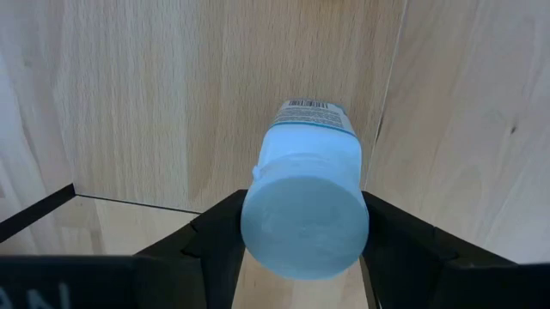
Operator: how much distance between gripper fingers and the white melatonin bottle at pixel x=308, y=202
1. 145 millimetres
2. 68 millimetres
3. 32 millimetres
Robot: 3
